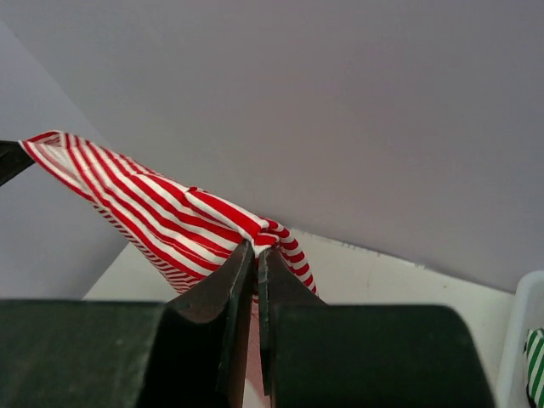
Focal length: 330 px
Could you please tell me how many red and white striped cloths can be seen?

There is one red and white striped cloth.

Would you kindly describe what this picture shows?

A dark gripper holds up a red and white striped cloth in front of a plain grey surface, with another dark tip at the cloth's far end and a white container holding a green and white striped item at the right edge.

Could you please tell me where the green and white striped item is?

In the white container

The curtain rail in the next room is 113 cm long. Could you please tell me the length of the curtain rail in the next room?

The curtain rail in the next room is 113 cm long.

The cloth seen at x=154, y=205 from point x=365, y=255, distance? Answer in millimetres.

550 mm

